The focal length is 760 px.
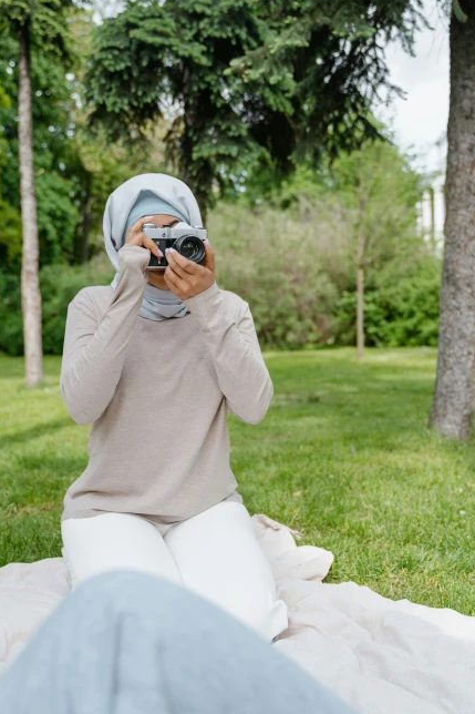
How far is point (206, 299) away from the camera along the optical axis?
2603mm

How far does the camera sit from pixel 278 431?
754cm

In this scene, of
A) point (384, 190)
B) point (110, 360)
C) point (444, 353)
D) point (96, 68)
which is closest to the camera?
point (110, 360)

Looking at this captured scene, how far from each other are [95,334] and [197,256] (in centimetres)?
44

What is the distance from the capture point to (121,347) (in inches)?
98.6

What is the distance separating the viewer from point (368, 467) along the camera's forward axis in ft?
18.5

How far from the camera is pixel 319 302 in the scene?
67.3 feet

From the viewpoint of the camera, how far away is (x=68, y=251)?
28.8m

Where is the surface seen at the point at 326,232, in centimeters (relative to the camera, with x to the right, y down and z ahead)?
(247, -347, 2097)

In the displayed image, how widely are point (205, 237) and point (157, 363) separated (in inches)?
19.1

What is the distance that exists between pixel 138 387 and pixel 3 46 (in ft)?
70.4

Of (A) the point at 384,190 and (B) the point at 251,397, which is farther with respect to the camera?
(A) the point at 384,190

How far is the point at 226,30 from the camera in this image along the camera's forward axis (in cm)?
803

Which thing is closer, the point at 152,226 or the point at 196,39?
the point at 152,226

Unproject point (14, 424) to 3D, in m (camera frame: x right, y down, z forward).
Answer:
(-2.38, 0.72, 8.13)

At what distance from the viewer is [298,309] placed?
20464 millimetres

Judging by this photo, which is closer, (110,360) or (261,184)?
(110,360)

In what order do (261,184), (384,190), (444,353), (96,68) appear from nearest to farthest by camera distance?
(444,353) → (96,68) → (261,184) → (384,190)

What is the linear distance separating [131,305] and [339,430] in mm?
5129

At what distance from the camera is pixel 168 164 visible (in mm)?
10122

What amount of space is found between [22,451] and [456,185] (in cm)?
429

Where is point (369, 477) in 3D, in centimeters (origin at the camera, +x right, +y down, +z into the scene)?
(92, 84, 529)

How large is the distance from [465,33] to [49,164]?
20.2 metres
